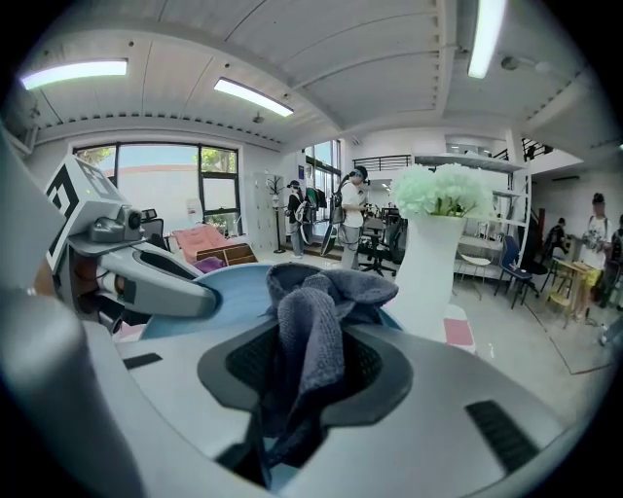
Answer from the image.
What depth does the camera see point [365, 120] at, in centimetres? approximately 232 centimetres
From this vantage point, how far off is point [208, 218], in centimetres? approximately 284 centimetres
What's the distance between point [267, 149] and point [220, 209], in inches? approximately 78 inches
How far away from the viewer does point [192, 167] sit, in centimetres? approximately 239 centimetres
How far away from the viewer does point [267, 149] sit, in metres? approximately 3.37 metres
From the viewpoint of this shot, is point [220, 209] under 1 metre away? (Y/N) N
